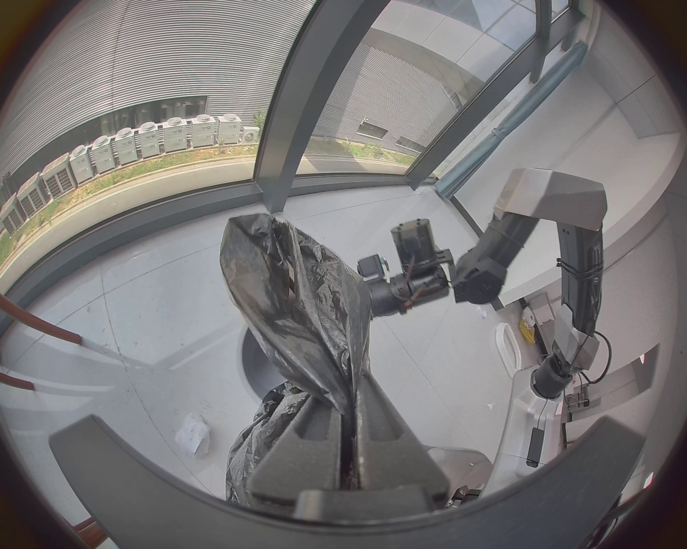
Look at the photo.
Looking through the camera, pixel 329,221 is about 84.4 centimeters away.
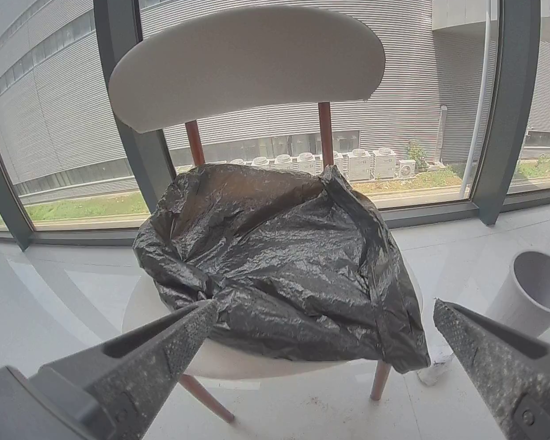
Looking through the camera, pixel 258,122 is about 81.4 centimeters away.
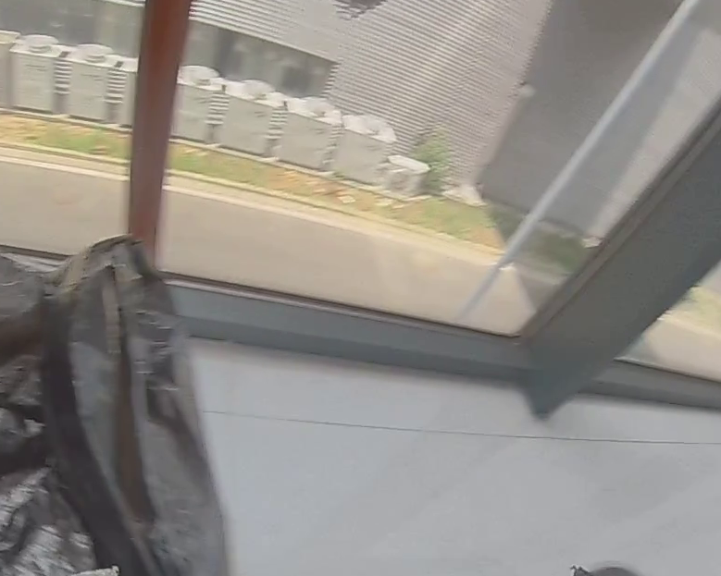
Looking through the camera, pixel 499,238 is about 82.3 centimeters away.
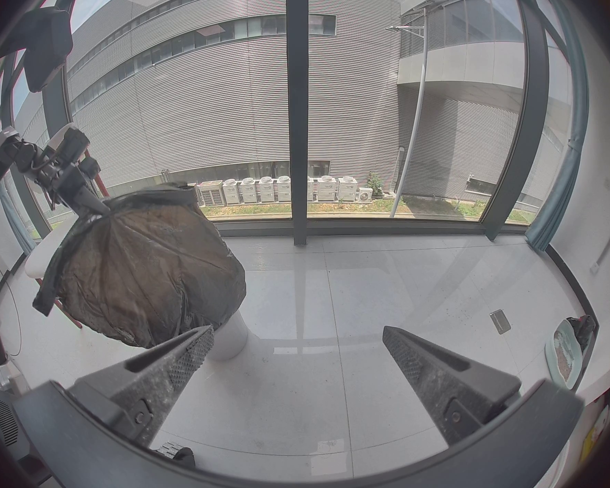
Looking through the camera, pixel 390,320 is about 61.2 centimeters away.
